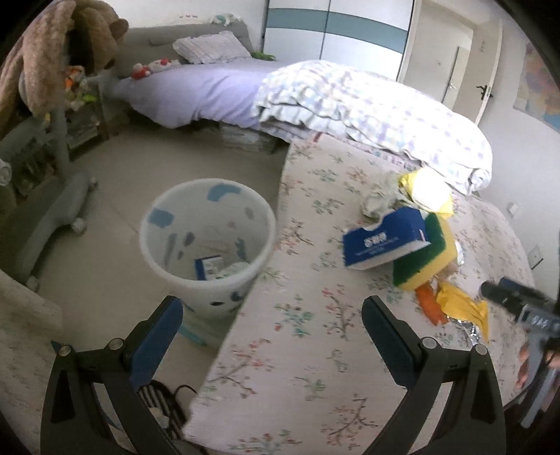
- the spot at [399, 111] depth from viewpoint: 0.396 m.
- lens-to-spot at [130, 98] distance: 0.855 m.
- camera range to the spot at [306, 199]: 0.305 m.
- the spot at [260, 113] behind the spot at [319, 275] (depth): 0.328 m.
